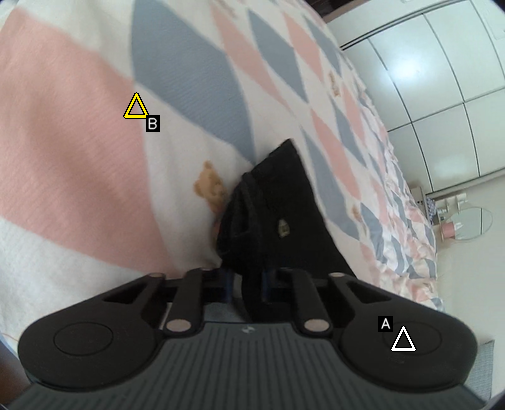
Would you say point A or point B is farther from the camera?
Point B, I'd say.
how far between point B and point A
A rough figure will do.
That's roughly 17 cm.
